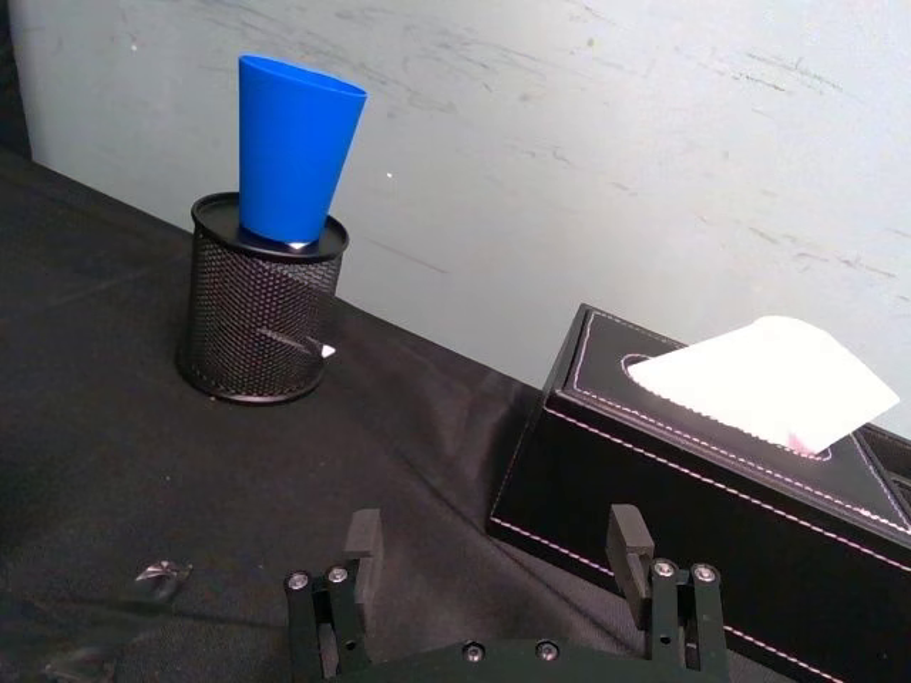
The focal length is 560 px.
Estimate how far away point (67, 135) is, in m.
0.85
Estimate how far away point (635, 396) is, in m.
0.27
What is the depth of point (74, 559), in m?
0.22
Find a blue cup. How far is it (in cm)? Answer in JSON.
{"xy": [299, 113], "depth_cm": 25.8}
